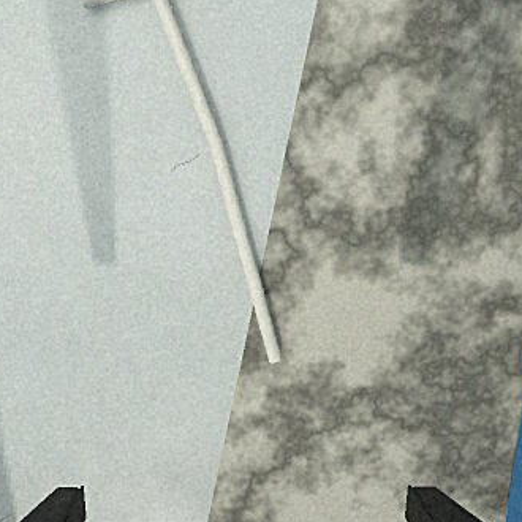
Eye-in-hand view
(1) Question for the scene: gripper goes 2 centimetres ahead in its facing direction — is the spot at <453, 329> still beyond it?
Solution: yes
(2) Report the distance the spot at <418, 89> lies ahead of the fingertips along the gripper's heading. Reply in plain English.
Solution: The approach depth from the fingertips to the spot at <418, 89> is about 4.4 centimetres.
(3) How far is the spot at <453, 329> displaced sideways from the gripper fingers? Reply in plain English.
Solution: Taken left-right from the claw, the spot at <453, 329> is located 7.0 centimetres right.
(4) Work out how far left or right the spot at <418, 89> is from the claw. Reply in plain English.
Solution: The left/right displacement of the spot at <418, 89> relative to the tool tip is 5.2 centimetres right.
